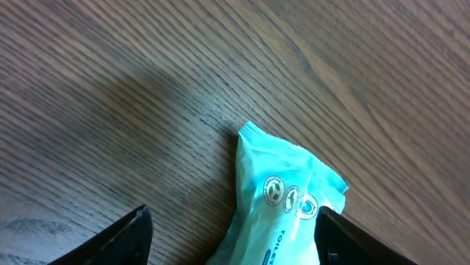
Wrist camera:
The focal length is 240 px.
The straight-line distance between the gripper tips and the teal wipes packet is 1.6 inches.
